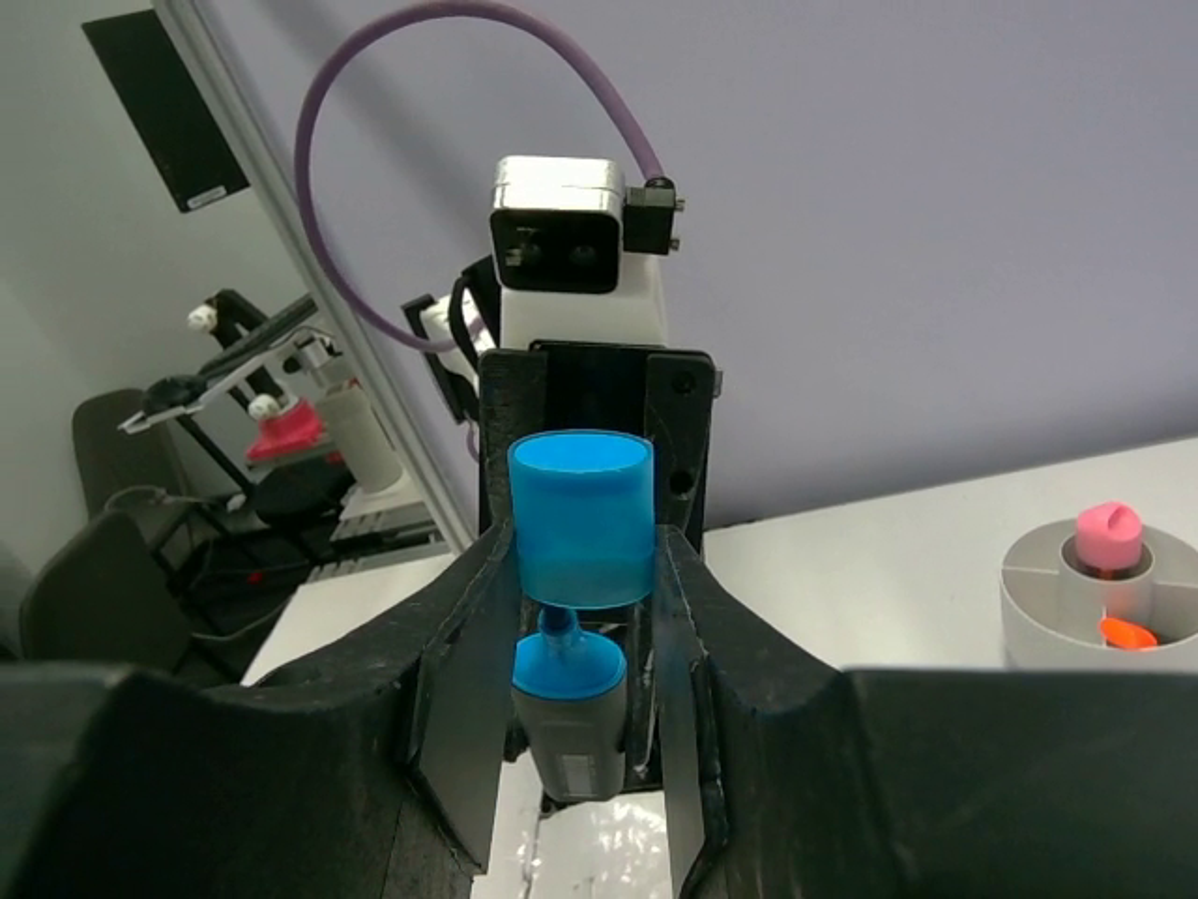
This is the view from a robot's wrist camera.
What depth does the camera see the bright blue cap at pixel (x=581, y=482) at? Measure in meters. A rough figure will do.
0.13

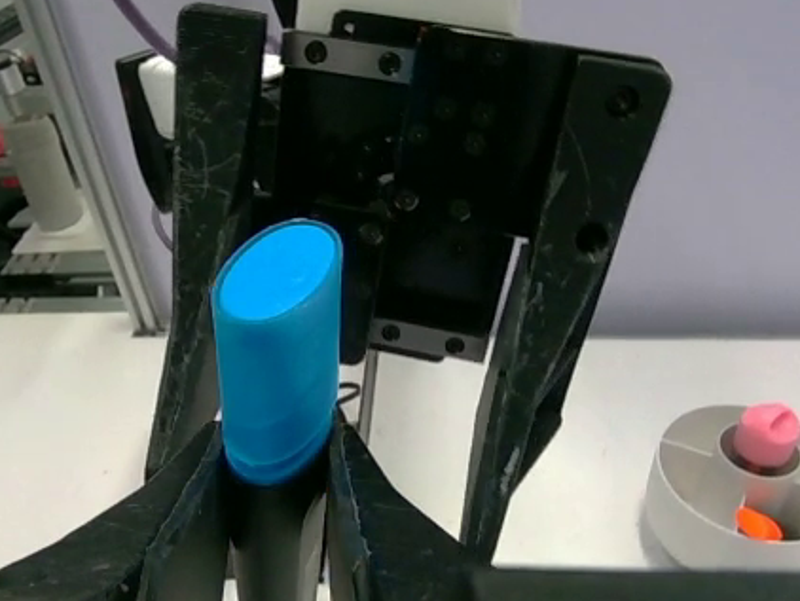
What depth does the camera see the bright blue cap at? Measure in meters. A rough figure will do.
0.10

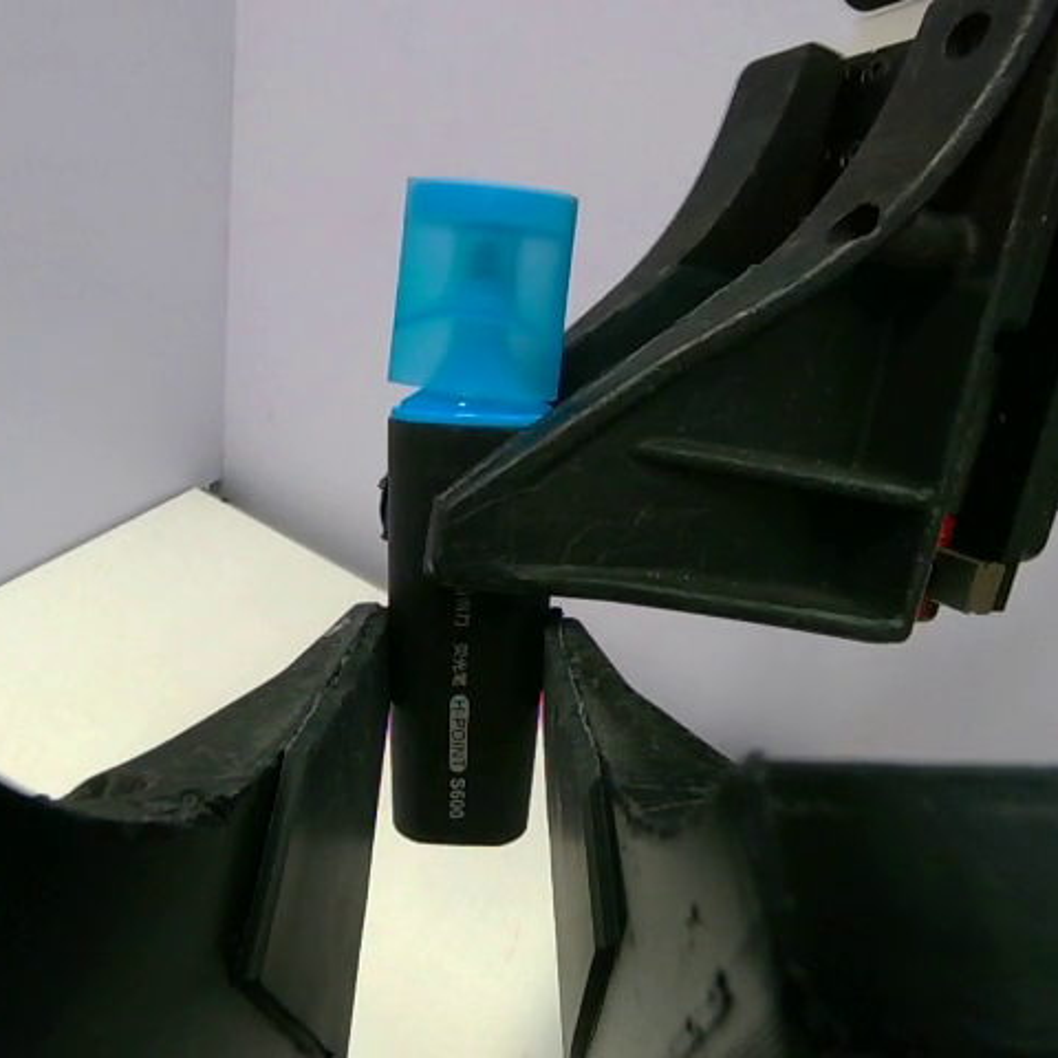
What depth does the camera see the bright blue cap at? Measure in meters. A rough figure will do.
0.13

